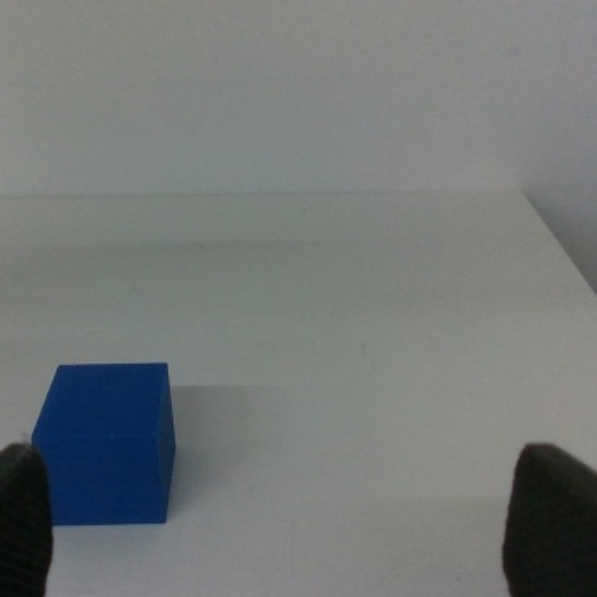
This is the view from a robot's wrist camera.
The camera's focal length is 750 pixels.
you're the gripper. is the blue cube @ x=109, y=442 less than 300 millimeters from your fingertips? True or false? true
